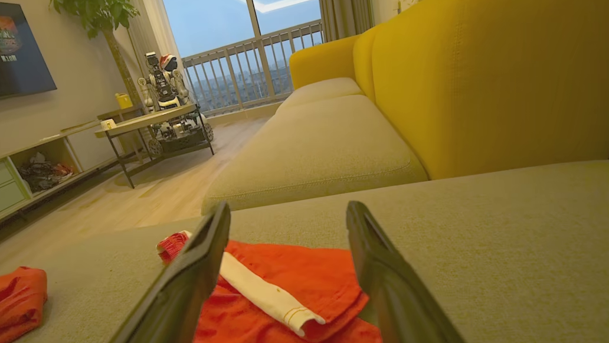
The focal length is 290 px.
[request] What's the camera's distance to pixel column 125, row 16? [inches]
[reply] ~89.2 inches
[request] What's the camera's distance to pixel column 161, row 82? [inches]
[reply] ~95.1 inches
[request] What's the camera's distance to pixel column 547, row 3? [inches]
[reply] ~16.3 inches
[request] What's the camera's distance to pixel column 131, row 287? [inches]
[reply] ~14.1 inches
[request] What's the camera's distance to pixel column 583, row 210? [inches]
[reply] ~12.8 inches
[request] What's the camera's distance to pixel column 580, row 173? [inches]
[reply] ~15.8 inches
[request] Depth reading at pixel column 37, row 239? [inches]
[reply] ~60.1 inches
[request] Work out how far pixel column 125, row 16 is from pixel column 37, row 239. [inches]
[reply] ~72.5 inches
